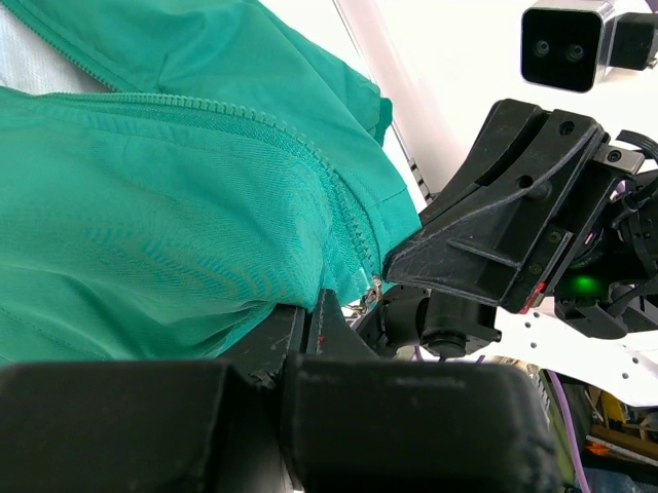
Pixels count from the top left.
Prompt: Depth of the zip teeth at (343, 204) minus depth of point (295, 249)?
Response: 3cm

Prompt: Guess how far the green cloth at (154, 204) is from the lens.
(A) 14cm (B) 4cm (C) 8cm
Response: (A) 14cm

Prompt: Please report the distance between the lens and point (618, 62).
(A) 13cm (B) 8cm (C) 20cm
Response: (C) 20cm

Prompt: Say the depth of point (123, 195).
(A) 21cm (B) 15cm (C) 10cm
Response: (B) 15cm

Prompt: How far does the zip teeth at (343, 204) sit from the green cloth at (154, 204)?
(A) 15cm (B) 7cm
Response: (B) 7cm

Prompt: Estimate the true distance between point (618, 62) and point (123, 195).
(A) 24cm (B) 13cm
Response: (A) 24cm

